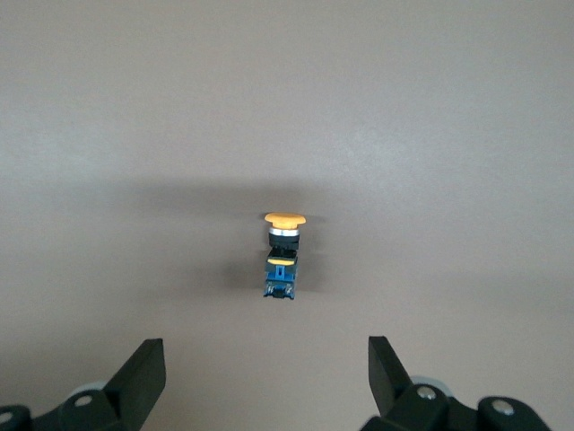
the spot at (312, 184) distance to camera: 34.2 centimeters
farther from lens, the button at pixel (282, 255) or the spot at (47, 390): the spot at (47, 390)
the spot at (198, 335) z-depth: 37.0 centimeters
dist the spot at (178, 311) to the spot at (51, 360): 16.1 centimeters
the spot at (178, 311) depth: 36.7 centimeters
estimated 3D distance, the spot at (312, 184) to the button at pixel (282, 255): 7.5 centimeters
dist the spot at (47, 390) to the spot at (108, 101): 32.7 centimeters
